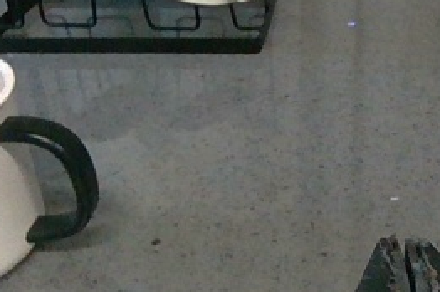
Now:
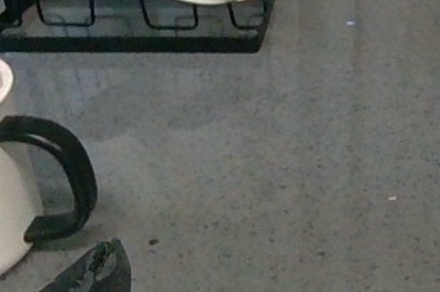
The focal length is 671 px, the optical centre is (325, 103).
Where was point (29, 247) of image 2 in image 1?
[31, 247]
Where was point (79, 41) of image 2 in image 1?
[81, 41]
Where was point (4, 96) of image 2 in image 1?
[6, 97]
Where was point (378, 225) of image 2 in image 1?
[380, 226]
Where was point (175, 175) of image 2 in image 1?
[177, 175]
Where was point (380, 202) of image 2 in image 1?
[382, 202]
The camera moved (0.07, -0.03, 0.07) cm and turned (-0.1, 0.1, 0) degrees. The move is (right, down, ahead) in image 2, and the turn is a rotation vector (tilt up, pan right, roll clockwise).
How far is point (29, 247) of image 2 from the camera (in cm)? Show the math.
In image 1: (31, 247)
Lens distortion: small
With the camera's turn undone = (31, 247) rotated by (0.1, -0.1, 0) degrees = (30, 246)
Shift in x = 30 - 29 = 1 px, too small to triangulate
Estimated depth ~ 31.9 cm
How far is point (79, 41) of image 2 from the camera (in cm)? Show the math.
In image 1: (81, 41)
Lens distortion: small
With the camera's turn undone = (81, 41) rotated by (0.1, -0.1, 0) degrees = (80, 40)
Shift in x = 80 - 79 = 1 px, too small to triangulate
Estimated depth ~ 52.9 cm
